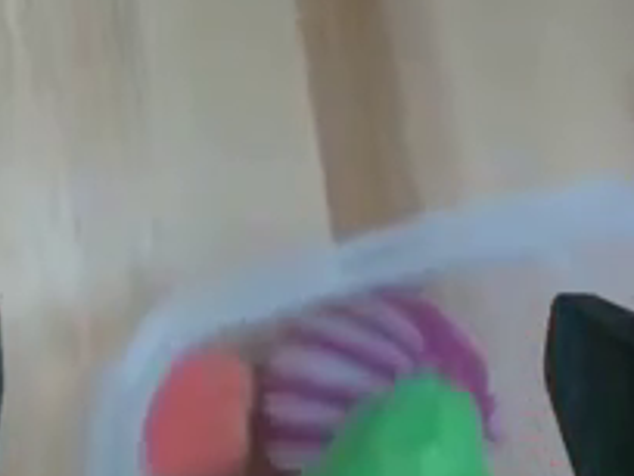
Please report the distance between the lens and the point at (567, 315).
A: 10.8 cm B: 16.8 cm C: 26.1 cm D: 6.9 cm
A

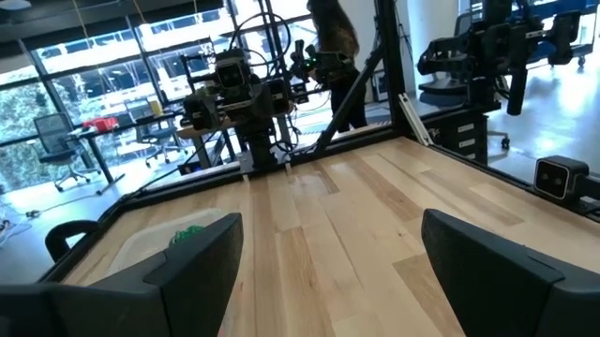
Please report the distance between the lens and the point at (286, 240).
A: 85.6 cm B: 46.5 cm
B

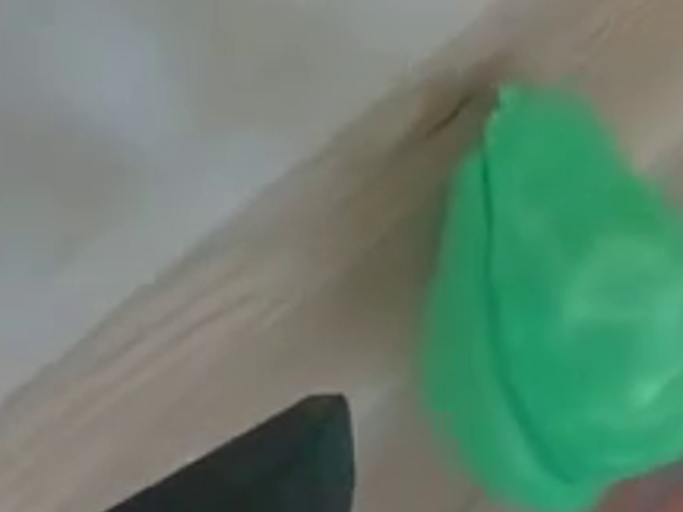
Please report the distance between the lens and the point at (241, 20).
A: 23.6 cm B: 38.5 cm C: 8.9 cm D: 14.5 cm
D

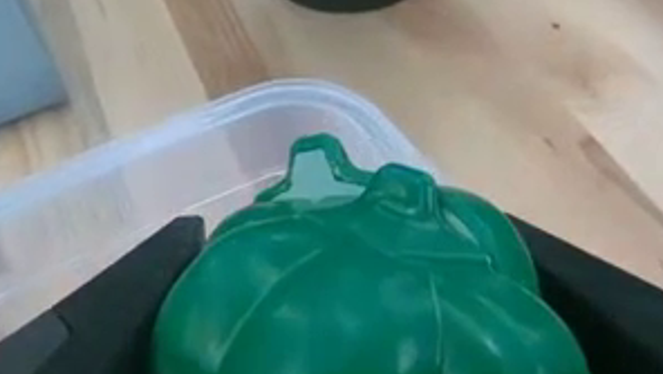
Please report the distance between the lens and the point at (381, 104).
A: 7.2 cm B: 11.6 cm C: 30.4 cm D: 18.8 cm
C

